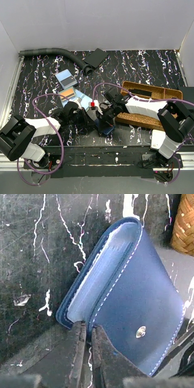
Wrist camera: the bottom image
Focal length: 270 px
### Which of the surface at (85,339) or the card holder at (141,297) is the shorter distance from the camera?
the surface at (85,339)

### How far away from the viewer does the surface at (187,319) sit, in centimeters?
35.2 cm

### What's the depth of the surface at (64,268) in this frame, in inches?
5.8 in

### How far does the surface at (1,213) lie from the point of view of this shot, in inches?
4.3 in

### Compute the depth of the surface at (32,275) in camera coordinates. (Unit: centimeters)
13.2 cm

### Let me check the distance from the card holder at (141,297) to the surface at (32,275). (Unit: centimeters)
6.7 cm

